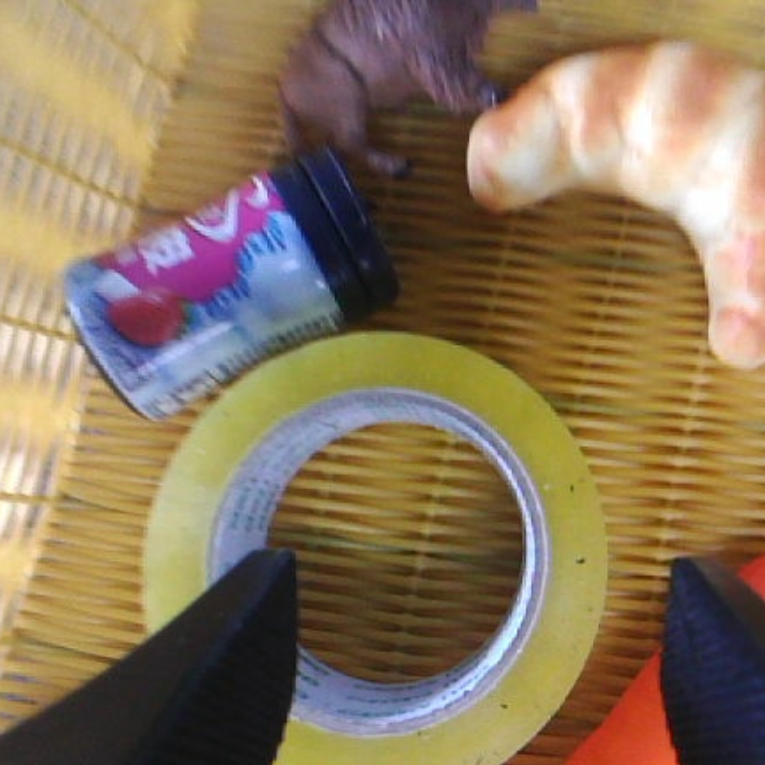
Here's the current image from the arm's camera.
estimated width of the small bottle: 4 cm.
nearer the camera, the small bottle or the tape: The small bottle.
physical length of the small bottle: 8 cm.
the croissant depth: 24 cm.
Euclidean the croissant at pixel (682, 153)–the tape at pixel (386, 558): 14 cm.
